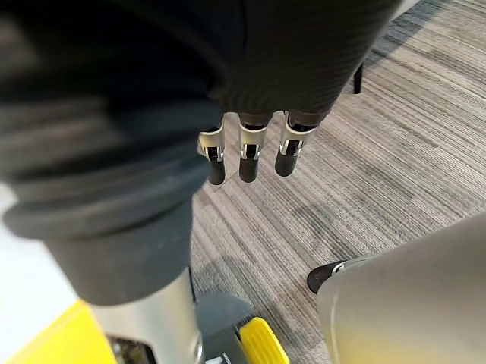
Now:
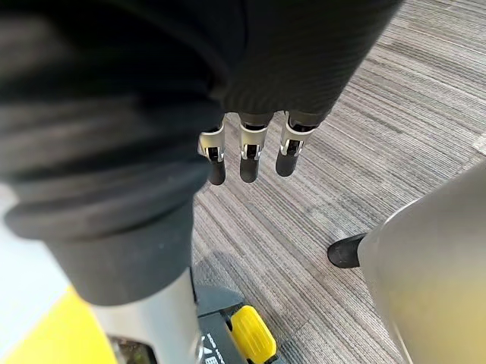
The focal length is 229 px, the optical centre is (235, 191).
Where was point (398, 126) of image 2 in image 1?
[433, 139]
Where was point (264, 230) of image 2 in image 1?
[280, 238]
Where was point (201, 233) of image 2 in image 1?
[210, 235]
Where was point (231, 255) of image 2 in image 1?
[241, 261]
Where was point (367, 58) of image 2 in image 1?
[402, 63]
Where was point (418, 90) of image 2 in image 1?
[457, 103]
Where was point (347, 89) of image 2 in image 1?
[379, 94]
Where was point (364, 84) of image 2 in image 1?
[398, 91]
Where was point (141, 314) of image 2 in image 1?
on the gripper
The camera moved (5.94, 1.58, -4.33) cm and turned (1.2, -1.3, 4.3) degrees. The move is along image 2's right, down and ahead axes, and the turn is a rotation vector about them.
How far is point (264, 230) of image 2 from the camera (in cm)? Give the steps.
Same point in image 1: (280, 238)
Lens distortion: small
Corrected for the turn = (280, 238) rotated by (-1.2, 1.3, -4.3) degrees = (289, 240)
Shift in x = 289 - 264 = 25 px
Pixels from centre = 289 - 235 = 54 px
Depth = (focal length * move right - pixels from centre * move ahead) / shift = (229 * 5.94 - 54 * (-4.33)) / 25 = (1360.26 - (-233.82)) / 25 = 1594.08 / 25 = 63.8 cm
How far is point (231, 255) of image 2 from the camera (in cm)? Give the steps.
Same point in image 1: (241, 261)
Lens distortion: small
Corrected for the turn = (241, 261) rotated by (-1.2, 1.3, -4.3) degrees = (252, 266)
Shift in x = 252 - 231 = 21 px
Pixels from centre = 252 - 235 = 17 px
Depth = (focal length * move right - pixels from centre * move ahead) / shift = (229 * 5.94 - 17 * (-4.33)) / 21 = (1360.26 - (-73.61)) / 21 = 1433.87 / 21 = 68.3 cm
